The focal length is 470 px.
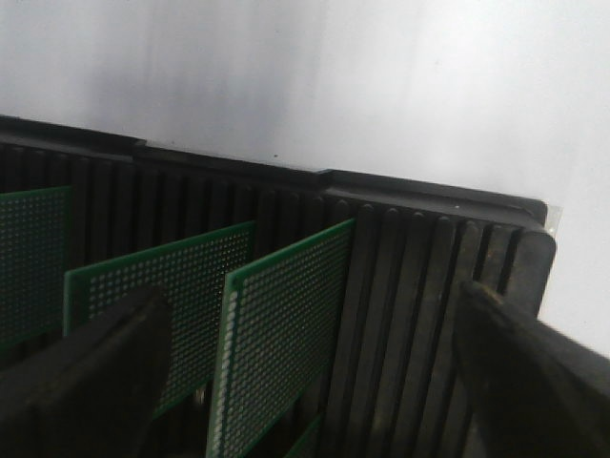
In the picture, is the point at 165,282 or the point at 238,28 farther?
the point at 238,28

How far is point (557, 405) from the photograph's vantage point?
6.9 centimetres

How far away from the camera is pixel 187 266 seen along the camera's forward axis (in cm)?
15.2

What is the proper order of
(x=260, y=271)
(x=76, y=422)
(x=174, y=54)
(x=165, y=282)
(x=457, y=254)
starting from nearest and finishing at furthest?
(x=76, y=422) → (x=260, y=271) → (x=165, y=282) → (x=457, y=254) → (x=174, y=54)

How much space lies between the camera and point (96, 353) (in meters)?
0.08

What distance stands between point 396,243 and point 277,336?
0.06 metres

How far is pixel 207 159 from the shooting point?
200mm

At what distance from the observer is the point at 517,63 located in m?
0.20

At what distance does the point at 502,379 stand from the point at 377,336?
0.330 ft

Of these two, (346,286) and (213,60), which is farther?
(213,60)

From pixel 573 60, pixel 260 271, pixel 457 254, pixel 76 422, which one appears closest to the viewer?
pixel 76 422

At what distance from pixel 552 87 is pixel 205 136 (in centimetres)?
15.0

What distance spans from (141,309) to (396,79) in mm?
149

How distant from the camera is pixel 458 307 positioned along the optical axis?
0.10 m

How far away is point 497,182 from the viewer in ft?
0.66

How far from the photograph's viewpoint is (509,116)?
0.20 m

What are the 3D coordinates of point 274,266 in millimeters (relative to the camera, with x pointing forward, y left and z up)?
(127, 8, -16)

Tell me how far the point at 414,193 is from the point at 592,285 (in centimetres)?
8.5

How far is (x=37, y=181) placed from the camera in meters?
0.19

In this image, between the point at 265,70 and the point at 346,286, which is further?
the point at 265,70

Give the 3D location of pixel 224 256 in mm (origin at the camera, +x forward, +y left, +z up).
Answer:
(169, 29, -17)

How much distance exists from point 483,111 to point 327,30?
0.247 feet

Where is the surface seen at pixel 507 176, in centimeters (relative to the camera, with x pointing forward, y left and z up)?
(20.0, -8.6, 1.3)
